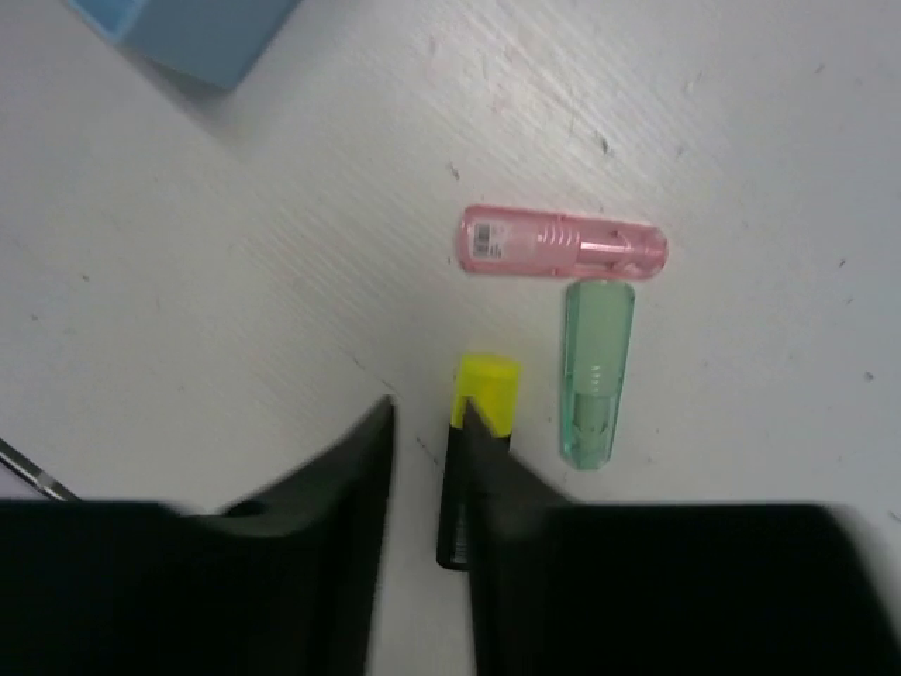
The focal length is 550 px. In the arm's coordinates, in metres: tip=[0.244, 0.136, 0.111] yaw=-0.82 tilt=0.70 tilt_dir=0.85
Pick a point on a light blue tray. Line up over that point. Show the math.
Light blue tray: at (211, 41)
Spot straight below the gripper: (455, 341)
Offset right in the picture ≈ -0.085 m
Offset up in the picture ≈ 0.112 m
Picture right, in the arm's axes = (cos(yaw), sin(yaw)) = (cos(-0.82), sin(-0.82)) = (0.682, -0.731)
Picture up, in the arm's axes = (-sin(yaw), cos(yaw)) = (0.731, 0.682)
Move = offset right × picture right + offset up × picture up = -0.085 × (0.682, -0.731) + 0.112 × (0.731, 0.682) = (0.024, 0.139) m
Target = tip + move = (0.244, 0.136) + (0.024, 0.139) = (0.268, 0.275) m
Length of the move = √(0.024² + 0.139²) = 0.141 m
Lined up already (within 0.02 m)? 0.141 ≥ 0.02, so no
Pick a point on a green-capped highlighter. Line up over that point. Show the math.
Green-capped highlighter: at (599, 306)
Spot straight below the gripper: (455, 341)
Offset right in the picture ≈ 0.060 m
Offset up in the picture ≈ 0.018 m
Picture right, in the arm's axes = (cos(yaw), sin(yaw)) = (cos(-0.82), sin(-0.82)) = (0.682, -0.731)
Picture up, in the arm's axes = (-sin(yaw), cos(yaw)) = (0.731, 0.682)
Move = offset right × picture right + offset up × picture up = 0.060 × (0.682, -0.731) + 0.018 × (0.731, 0.682) = (0.054, -0.032) m
Target = tip + move = (0.244, 0.136) + (0.054, -0.032) = (0.298, 0.104) m
Length of the move = √(0.054² + (-0.032)²) = 0.063 m
Lined up already (within 0.02 m)? 0.063 ≥ 0.02, so no
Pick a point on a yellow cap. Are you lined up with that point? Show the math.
Yellow cap: at (489, 376)
Spot straight below the gripper: (455, 341)
Offset right in the picture ≈ 0.015 m
Offset up in the picture ≈ -0.013 m
Picture right, in the arm's axes = (cos(yaw), sin(yaw)) = (cos(-0.82), sin(-0.82)) = (0.682, -0.731)
Picture up, in the arm's axes = (-sin(yaw), cos(yaw)) = (0.731, 0.682)
Move = offset right × picture right + offset up × picture up = 0.015 × (0.682, -0.731) + (-0.013) × (0.731, 0.682) = (0.001, -0.020) m
Target = tip + move = (0.244, 0.136) + (0.001, -0.020) = (0.245, 0.116) m
Length of the move = √(0.001² + (-0.020)²) = 0.02002 m
Lined up (within 0.02 m)? 0.02002 ≥ 0.02, so no
